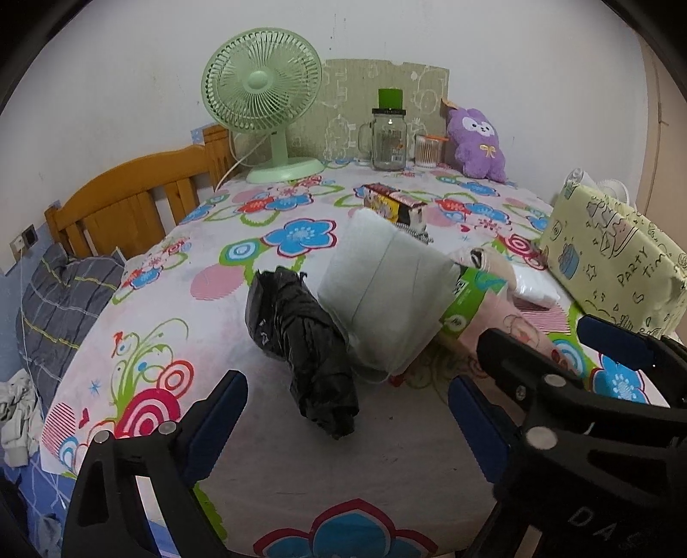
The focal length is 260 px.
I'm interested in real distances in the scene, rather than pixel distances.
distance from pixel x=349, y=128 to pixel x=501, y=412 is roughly 67.3 cm
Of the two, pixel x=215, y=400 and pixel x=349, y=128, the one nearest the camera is pixel x=215, y=400.
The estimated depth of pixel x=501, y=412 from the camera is 7.0 cm.
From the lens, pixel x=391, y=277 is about 13.2 cm away.
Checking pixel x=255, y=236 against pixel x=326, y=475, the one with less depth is pixel x=326, y=475.
